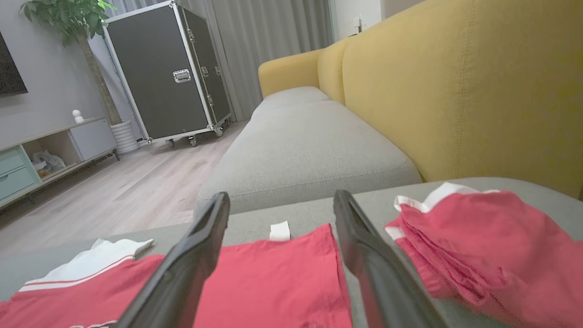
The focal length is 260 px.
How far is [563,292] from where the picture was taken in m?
0.17

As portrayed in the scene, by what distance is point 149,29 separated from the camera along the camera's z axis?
89.86 inches

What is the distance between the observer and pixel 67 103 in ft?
8.51

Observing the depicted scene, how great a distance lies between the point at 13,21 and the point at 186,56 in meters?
1.60

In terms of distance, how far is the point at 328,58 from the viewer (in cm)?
189.5

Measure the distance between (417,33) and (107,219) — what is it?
5.449 ft

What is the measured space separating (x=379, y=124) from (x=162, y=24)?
2272 millimetres

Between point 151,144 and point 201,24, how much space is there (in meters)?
1.59

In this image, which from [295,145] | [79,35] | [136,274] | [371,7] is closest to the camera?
[136,274]

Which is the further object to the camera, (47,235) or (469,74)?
(47,235)

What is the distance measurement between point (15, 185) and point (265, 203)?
2195mm

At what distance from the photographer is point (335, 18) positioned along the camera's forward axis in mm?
3011

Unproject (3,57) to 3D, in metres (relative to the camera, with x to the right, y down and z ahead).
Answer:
(-2.396, -0.901, 1.951)

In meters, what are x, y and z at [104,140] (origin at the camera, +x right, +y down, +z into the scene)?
(-1.951, -0.243, 2.572)

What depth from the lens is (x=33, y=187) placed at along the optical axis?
5.838ft

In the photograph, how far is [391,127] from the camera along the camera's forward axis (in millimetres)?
802

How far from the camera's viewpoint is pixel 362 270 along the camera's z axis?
0.08 metres

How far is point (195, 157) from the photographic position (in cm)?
227.4

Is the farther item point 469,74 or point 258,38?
point 258,38

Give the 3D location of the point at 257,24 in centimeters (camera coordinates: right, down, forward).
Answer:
(-43.8, -177.4, 335.2)

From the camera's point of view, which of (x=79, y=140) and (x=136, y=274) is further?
(x=79, y=140)

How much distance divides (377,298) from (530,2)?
1.956 ft

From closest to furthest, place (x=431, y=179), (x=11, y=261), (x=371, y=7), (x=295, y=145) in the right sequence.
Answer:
(x=11, y=261), (x=431, y=179), (x=295, y=145), (x=371, y=7)
